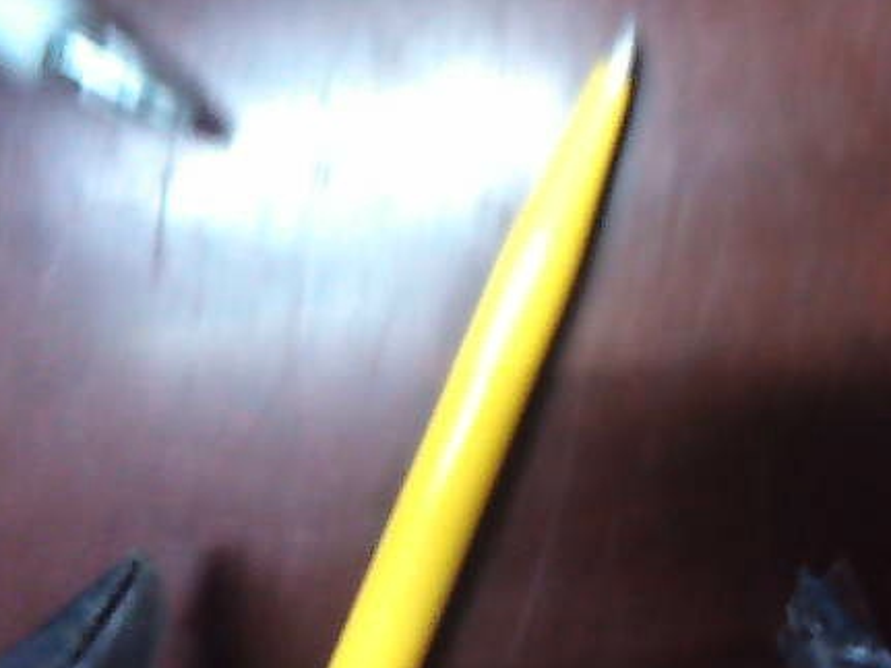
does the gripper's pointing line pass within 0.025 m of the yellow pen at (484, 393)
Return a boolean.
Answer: True
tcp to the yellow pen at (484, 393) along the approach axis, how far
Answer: 1.6 cm.
